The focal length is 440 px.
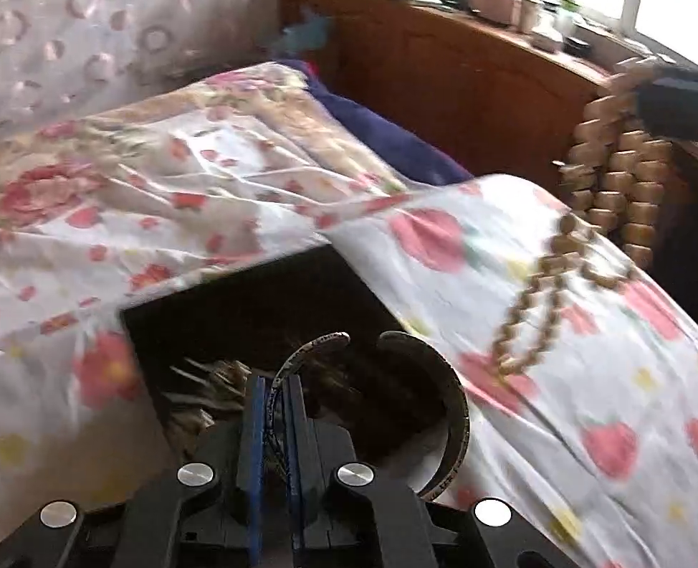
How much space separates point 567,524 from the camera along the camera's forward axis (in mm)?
209

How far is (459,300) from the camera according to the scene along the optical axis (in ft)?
1.06

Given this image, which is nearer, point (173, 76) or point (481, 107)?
point (481, 107)

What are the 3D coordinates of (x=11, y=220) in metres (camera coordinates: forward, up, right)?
(0.683, 0.128, -0.662)

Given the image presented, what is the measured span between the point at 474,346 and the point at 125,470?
0.23 meters

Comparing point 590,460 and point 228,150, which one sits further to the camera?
point 228,150

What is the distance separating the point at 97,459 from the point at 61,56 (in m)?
1.85

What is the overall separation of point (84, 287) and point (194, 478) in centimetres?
65.1

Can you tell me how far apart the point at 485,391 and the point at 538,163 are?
1290 mm

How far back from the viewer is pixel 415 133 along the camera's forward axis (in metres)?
1.68

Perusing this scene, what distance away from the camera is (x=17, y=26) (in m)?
1.13

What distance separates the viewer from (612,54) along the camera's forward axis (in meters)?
1.25

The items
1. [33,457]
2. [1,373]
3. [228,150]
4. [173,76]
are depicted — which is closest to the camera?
[33,457]

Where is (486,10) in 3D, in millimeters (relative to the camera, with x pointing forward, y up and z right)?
(1406, 1029, 573)

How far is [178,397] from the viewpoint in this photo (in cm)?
21.5

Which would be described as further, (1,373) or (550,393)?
(550,393)

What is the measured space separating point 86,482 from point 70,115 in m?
1.91

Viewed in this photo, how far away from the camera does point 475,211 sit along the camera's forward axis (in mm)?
408

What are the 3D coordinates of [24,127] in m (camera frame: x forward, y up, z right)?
(1.409, 0.678, -1.344)

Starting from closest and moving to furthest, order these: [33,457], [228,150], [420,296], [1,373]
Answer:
[33,457], [1,373], [420,296], [228,150]

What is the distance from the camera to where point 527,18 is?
131.9 cm

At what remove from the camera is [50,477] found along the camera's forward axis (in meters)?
0.18

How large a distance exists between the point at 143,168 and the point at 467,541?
0.94 metres
